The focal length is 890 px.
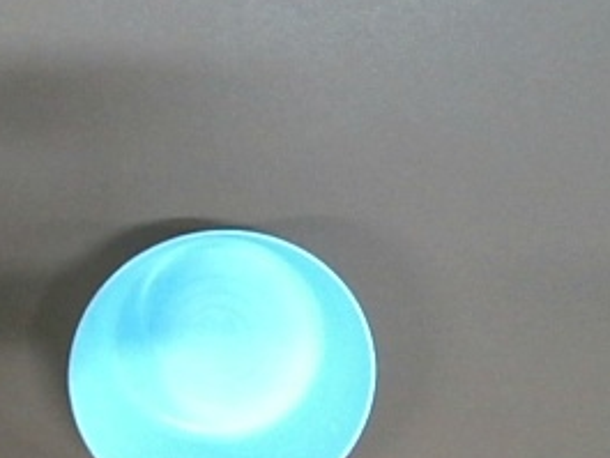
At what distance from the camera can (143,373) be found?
388 millimetres

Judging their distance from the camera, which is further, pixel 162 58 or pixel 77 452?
pixel 77 452

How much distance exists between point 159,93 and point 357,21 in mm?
85

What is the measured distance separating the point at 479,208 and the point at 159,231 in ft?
0.447

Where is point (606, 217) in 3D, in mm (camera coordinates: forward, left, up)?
(401, -127, 5)

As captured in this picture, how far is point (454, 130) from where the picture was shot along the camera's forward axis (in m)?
0.381

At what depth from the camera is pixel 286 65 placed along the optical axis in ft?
1.194

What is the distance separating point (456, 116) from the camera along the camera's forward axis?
0.380 metres

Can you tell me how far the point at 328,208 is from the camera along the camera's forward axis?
38.2 centimetres

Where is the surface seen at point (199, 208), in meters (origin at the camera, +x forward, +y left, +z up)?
(0.374, 0.045, 0.009)

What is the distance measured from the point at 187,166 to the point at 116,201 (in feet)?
0.109

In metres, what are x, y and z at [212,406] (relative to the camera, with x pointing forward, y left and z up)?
(0.397, 0.041, -0.078)

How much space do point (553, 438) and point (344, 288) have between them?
0.435 ft

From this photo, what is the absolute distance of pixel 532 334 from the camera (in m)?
0.410

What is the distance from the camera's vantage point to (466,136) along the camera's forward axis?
383 mm

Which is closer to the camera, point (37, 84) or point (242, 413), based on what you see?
point (37, 84)

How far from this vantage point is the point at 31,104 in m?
0.352

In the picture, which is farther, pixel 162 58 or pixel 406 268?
pixel 406 268

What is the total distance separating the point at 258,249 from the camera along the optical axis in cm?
38.0

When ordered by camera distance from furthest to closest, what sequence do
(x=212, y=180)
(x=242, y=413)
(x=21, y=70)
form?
1. (x=242, y=413)
2. (x=212, y=180)
3. (x=21, y=70)

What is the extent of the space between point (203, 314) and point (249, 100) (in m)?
0.094

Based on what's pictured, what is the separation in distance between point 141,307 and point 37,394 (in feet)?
0.202

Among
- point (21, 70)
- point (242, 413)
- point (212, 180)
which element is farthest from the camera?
point (242, 413)
